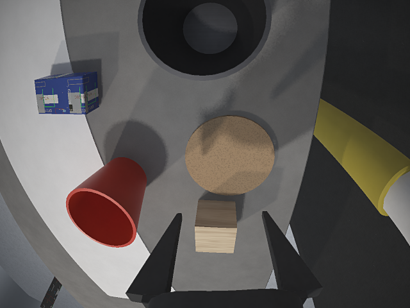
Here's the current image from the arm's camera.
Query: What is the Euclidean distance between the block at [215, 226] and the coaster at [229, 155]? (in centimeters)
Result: That's roughly 7.5 cm.
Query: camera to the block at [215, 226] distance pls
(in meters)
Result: I'd estimate 0.215 m.
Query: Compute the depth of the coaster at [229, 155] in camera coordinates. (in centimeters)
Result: The coaster at [229, 155] sits about 22.0 cm away.
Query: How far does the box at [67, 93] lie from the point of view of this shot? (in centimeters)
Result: Depth: 17.4 cm.
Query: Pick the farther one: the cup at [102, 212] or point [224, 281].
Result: My answer is point [224, 281].
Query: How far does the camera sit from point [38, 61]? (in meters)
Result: Somewhere near 0.185 m.
